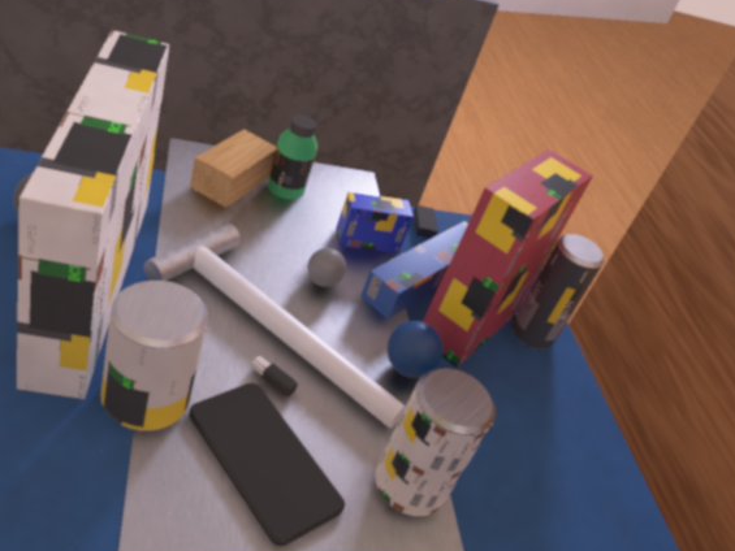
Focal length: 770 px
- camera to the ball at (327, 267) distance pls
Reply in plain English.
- The camera sees the ball at (327, 267) at a depth of 0.820 m.
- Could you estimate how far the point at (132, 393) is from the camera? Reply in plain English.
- The z-distance from the camera to the point at (132, 393) is 0.613 m.
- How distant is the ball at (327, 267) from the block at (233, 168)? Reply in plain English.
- The direct distance between the block at (233, 168) and the ball at (327, 267) works out to 0.177 m.
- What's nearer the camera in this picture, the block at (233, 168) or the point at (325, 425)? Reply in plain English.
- Measured from the camera, the closer of the block at (233, 168) and the point at (325, 425) is the point at (325, 425).
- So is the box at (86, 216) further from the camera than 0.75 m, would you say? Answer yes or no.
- No
